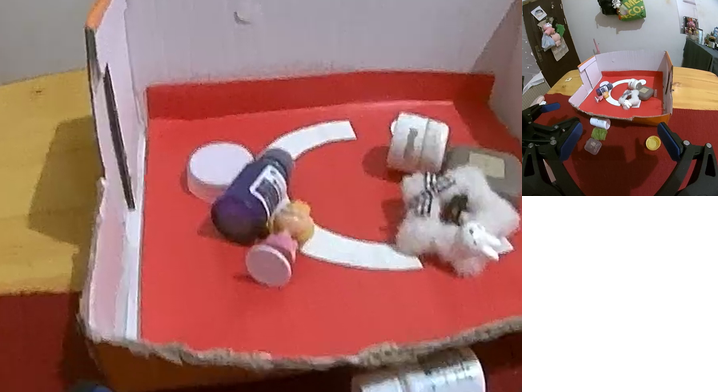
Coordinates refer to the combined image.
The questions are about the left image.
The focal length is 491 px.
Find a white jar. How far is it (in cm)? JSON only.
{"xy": [416, 141], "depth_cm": 27.3}
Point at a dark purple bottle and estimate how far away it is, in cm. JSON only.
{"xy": [249, 200], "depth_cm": 22.8}
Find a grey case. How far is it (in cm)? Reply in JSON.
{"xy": [490, 172], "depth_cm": 27.0}
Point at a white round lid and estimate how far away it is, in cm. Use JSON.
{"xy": [215, 168], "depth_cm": 26.6}
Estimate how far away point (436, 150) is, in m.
0.271
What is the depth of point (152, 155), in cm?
29.0
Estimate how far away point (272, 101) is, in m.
0.324
